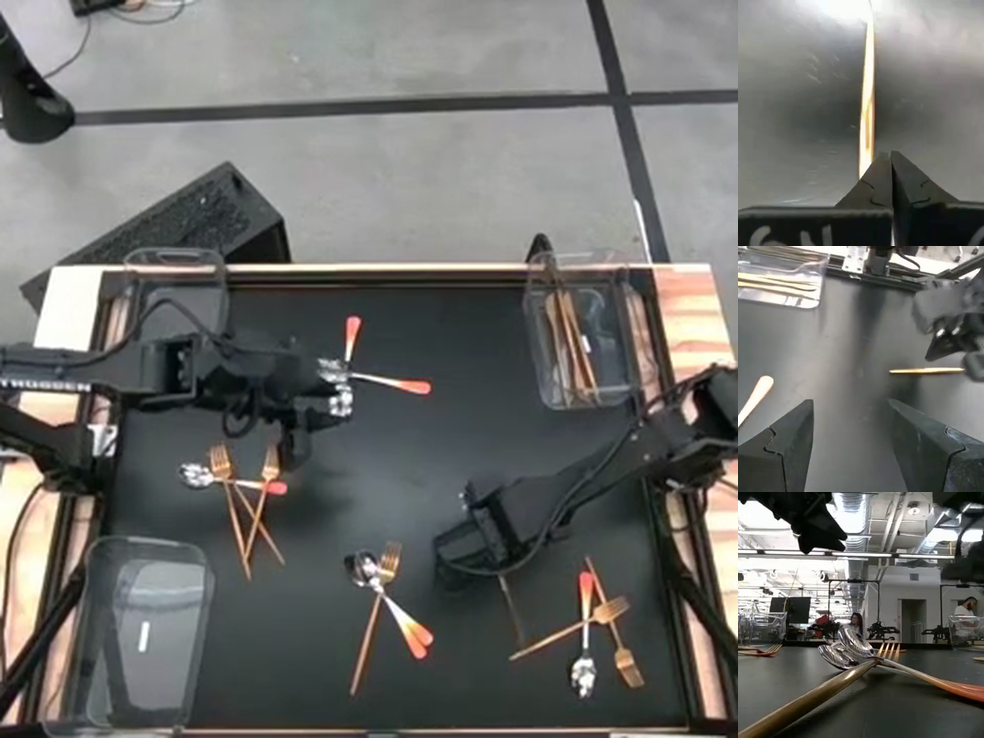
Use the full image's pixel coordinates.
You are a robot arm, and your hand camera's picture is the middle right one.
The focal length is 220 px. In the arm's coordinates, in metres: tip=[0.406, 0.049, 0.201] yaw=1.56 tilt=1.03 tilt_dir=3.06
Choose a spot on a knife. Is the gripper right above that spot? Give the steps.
Knife: pixel (923, 371)
Where the gripper would land: (820, 491)
Error right in the image: about 0.178 m
Error up in the image: about 0.193 m
Image right, in the arm's axes = (cos(yaw), sin(yaw)) = (cos(1.56), sin(1.56)) = (0.011, 1.000)
Image up, in the arm's axes = (-sin(yaw), cos(yaw)) = (-1.000, 0.011)
Move = error right * image right + error up * image up = 0.178 * (0.011, 1.000) + 0.193 * (-1.000, 0.011) = (-0.191, 0.180) m
Goal = tip + move = (0.406, 0.049) + (-0.191, 0.180) = (0.215, 0.229) m
Distance to move = sqrt((-0.191)^2 + 0.180^2) = 0.262 m
Lined up (within 0.02 m)? 0.262 >= 0.02, so no
